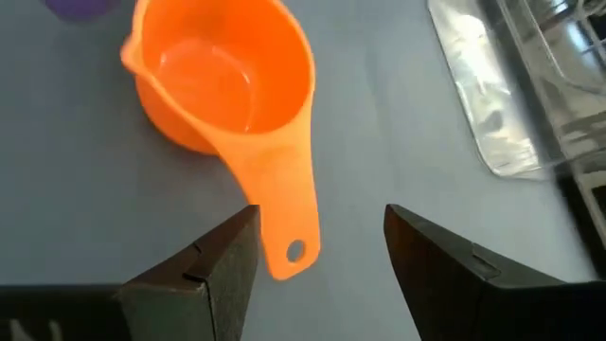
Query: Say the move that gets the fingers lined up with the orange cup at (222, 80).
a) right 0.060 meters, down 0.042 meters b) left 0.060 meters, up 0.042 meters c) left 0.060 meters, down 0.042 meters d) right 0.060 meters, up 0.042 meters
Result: b) left 0.060 meters, up 0.042 meters
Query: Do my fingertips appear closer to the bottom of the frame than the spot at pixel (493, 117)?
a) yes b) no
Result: a) yes
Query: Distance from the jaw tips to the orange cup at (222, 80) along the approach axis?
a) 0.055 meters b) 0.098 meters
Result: b) 0.098 meters
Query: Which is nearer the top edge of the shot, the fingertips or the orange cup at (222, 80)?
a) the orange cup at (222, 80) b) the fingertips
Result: a) the orange cup at (222, 80)
